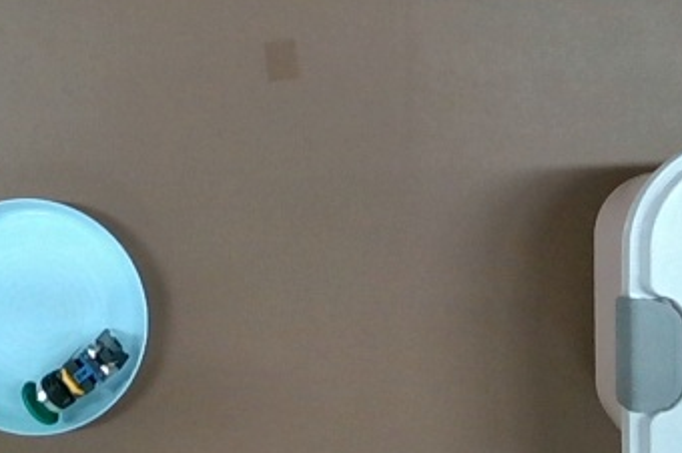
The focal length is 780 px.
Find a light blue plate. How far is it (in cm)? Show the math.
Location: (23, 283)
Endpoints: (31, 199), (31, 433)
Size in pixels = 433 - 199 = 234 px
Real size ≈ 18.3 cm
Depth = focal length × real size / size in pixels = 780 × 18.3 / 234 = 61.0 cm
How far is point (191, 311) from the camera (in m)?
0.606
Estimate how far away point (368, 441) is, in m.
0.603
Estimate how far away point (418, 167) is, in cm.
58.6
